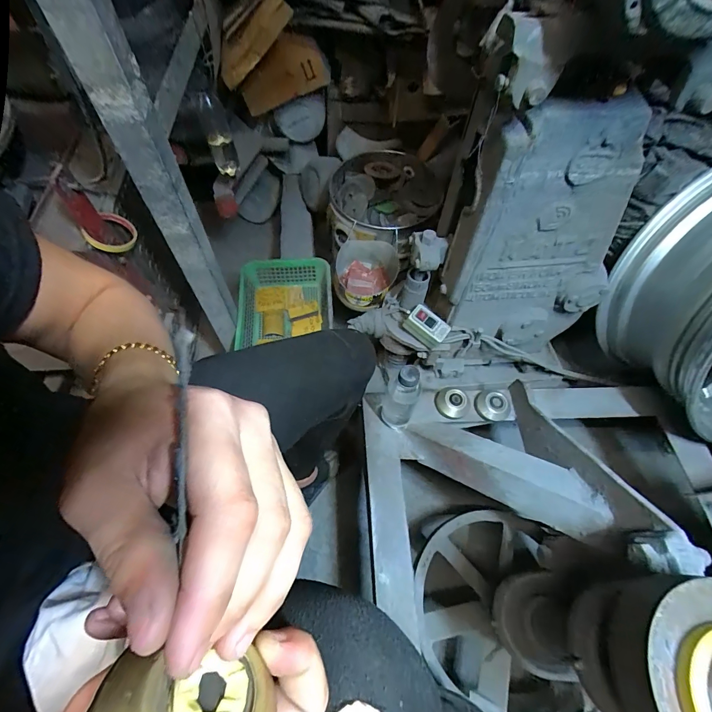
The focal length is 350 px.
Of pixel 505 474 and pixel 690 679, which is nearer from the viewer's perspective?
pixel 690 679

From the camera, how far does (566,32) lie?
0.323m

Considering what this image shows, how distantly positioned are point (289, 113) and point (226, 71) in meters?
0.191

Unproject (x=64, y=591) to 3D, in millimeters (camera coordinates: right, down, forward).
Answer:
(-225, 182, 260)

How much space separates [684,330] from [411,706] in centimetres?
62.9

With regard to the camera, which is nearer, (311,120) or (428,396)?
(428,396)

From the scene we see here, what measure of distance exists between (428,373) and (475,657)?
56.7 cm

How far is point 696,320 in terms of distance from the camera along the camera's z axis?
0.524 metres

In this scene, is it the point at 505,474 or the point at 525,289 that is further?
the point at 525,289

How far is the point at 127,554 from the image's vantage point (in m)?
0.104

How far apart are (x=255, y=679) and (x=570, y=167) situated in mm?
557

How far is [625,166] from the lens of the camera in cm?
45.5

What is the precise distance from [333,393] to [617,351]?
562 millimetres

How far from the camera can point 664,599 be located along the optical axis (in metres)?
0.267

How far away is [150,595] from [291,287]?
82.1cm

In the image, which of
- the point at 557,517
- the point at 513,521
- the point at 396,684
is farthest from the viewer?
the point at 513,521

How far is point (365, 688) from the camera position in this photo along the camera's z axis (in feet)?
0.536

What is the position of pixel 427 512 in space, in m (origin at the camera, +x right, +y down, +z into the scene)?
(0.167, 0.370, 0.830)

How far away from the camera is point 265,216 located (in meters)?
1.143

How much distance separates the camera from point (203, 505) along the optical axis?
0.104 meters

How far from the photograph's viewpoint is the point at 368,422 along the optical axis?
64.5cm

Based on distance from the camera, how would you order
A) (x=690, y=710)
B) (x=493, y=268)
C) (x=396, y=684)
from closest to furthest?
(x=396, y=684)
(x=690, y=710)
(x=493, y=268)

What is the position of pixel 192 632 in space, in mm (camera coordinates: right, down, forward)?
(-46, 78, 96)
